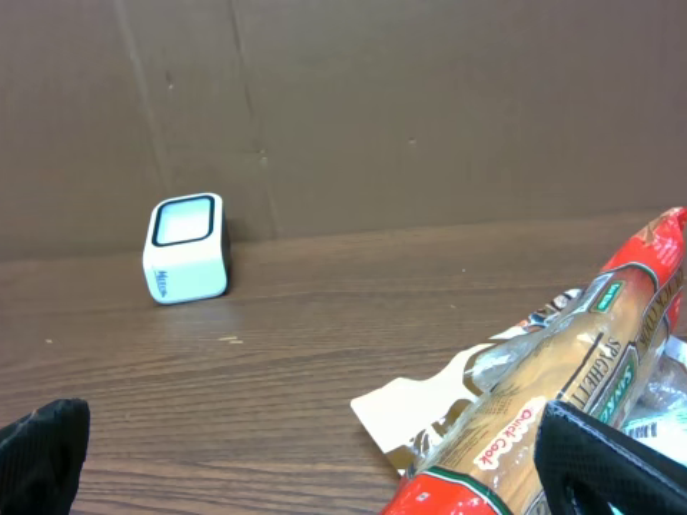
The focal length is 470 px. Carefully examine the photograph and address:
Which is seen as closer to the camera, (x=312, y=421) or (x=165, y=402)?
(x=312, y=421)

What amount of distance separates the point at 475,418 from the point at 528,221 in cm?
42.5

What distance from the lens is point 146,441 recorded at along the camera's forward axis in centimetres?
34.1

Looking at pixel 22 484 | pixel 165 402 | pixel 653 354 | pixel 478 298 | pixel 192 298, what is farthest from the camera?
pixel 192 298

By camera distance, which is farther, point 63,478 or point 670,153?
point 670,153

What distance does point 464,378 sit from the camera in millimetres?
334

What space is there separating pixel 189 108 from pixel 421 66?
29.8 centimetres

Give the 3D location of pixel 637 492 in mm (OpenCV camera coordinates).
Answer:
(42, 34, 69)

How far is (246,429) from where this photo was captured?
1.121ft

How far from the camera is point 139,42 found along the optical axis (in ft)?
1.849

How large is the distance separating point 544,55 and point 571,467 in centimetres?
55.8

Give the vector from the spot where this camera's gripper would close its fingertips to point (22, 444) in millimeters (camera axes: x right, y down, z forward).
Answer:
(-45, -4, -23)

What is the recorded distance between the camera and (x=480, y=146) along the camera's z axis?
0.589m

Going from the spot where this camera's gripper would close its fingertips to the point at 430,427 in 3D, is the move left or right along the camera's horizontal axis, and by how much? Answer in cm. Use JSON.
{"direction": "right", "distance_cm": 6.2}

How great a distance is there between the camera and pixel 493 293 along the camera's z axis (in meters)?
0.472

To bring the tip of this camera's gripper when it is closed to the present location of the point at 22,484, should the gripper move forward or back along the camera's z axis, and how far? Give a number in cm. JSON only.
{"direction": "back", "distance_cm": 2.3}

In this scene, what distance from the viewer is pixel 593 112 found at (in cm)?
56.0

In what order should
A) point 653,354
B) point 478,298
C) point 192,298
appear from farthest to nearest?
point 192,298 > point 478,298 > point 653,354

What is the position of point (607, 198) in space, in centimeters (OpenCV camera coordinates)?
(32.9, -7.4, 60.3)

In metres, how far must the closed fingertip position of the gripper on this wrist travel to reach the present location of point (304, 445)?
0.251

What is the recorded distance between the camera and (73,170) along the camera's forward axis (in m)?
0.649

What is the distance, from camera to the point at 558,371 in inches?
9.72

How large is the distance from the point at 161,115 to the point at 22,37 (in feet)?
0.669

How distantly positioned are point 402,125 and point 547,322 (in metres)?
0.312

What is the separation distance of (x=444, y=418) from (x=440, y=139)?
38.2cm

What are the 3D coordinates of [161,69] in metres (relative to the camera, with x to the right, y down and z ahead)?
(-0.235, -0.242, 0.577)

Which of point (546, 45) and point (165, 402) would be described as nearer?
point (165, 402)
